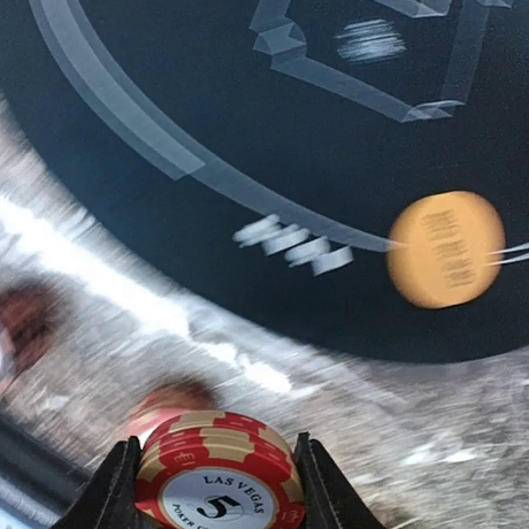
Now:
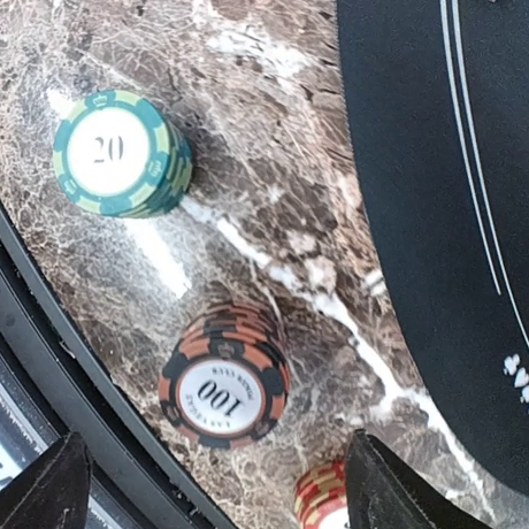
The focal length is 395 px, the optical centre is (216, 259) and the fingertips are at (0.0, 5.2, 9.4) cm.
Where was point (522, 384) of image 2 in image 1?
[287, 247]
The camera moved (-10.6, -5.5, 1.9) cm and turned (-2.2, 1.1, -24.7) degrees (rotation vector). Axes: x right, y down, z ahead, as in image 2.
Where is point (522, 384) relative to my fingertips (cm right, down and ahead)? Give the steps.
Same point in image 1: (287, 247)
Lens distortion: too large to triangulate
Depth ≈ 13.5 cm
Right of the camera ≈ 13.9 cm
Down from the camera ≈ 5.7 cm
Offset = (right, down, depth) - fingertips = (13.9, 5.7, 13.5) - (0.0, 5.2, 9.4) = (13.9, 0.5, 4.1) cm
Is that point where the fingertips would close? no
